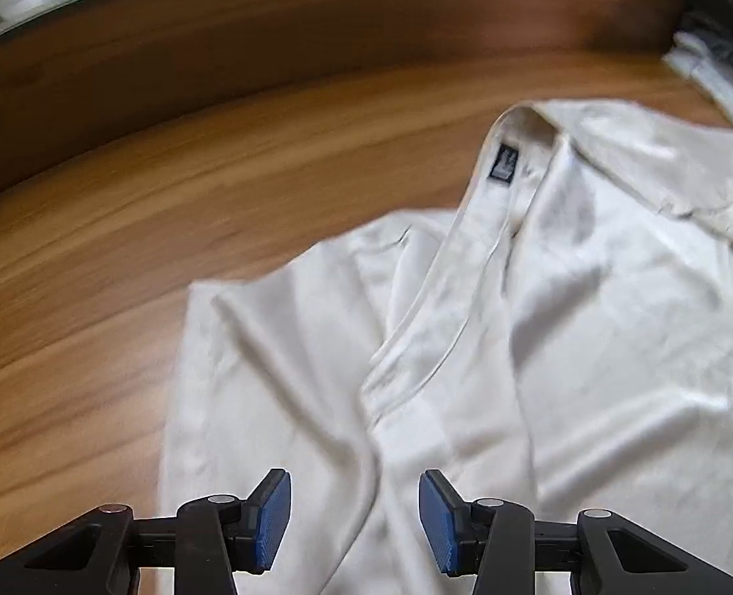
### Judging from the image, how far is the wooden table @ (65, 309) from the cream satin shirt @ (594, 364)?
29.4cm

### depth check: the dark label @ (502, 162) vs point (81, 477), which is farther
the dark label @ (502, 162)

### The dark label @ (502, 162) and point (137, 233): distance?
23.9cm

